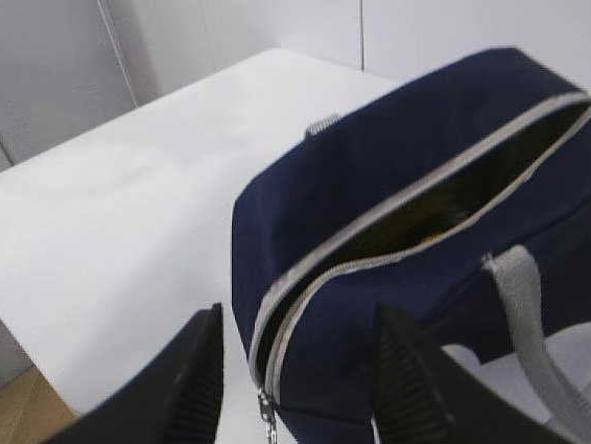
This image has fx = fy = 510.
Up or down in the image to point at the zipper slider at (266,404)? Format: JSON

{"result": "down"}

Does the hand's line of travel pass the bag at (468,164) at a distance of 3.9 centimeters or less? Format: JSON

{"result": false}

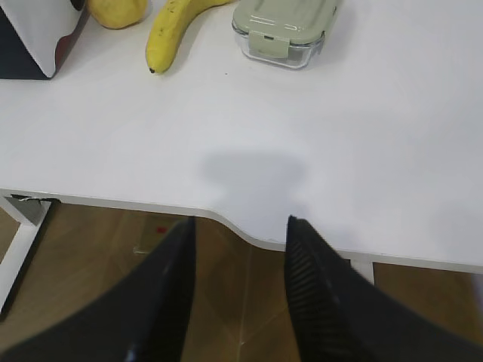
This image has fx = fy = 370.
Up or down in the image to point at the banana at (176,14)? Format: JSON

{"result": "up"}

